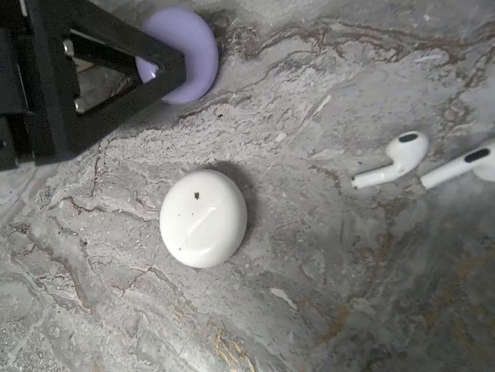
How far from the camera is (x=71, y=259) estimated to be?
20.6cm

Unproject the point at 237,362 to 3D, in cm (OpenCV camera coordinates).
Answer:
(-0.6, 8.4, 15.6)

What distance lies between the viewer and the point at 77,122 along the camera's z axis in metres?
0.132

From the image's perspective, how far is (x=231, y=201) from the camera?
0.162m

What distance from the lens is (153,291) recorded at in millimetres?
181

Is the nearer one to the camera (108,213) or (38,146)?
(38,146)

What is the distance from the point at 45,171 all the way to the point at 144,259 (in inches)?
4.89

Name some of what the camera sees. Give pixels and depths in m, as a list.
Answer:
- shut white case (203, 217): 0.161 m

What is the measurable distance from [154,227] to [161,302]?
1.68 inches

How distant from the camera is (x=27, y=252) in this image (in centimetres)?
22.1

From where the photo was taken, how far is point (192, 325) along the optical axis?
0.168m

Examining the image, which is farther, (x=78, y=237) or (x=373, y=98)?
(x=78, y=237)

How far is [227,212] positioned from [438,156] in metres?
0.095

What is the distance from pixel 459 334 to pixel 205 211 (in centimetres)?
11.5

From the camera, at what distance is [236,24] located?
0.211 m

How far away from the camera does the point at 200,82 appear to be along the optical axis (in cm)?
19.3

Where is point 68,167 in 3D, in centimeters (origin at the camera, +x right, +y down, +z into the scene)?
(-14.0, -1.4, 23.0)
